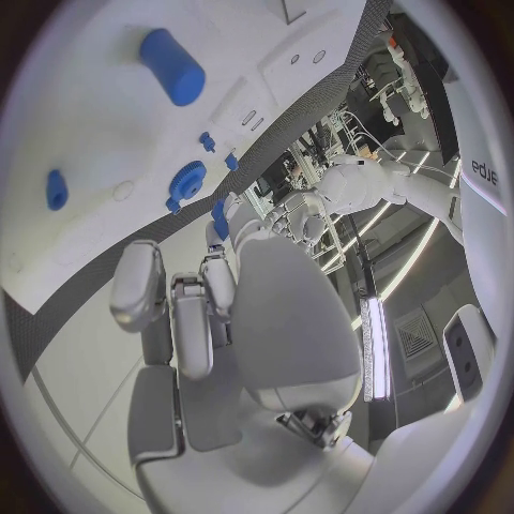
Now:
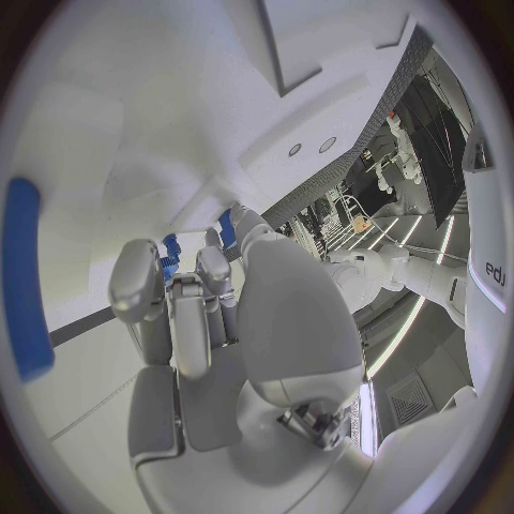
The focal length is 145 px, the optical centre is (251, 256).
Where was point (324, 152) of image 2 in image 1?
[318, 63]
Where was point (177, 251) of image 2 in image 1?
[212, 139]
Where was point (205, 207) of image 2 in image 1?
[233, 102]
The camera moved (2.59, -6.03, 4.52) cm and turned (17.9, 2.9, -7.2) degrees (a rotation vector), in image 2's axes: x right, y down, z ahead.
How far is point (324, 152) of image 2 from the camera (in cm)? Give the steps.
Match in image 1: (318, 63)
Lens distortion: too large to triangulate
Depth ≈ 14.1 cm
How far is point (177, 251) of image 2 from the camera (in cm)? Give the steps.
Match in image 1: (212, 139)
Lens distortion: too large to triangulate
Depth ≈ 12.3 cm
